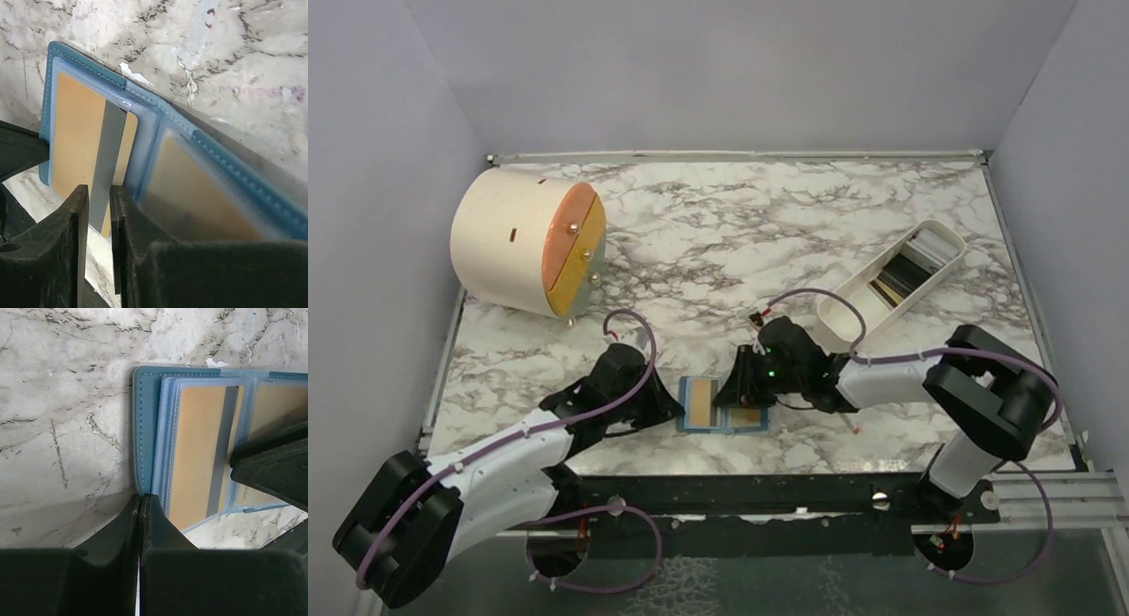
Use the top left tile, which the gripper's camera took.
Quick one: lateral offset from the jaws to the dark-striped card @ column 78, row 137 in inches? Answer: left: 0.5
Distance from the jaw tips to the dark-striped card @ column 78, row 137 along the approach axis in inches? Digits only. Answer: 1.1
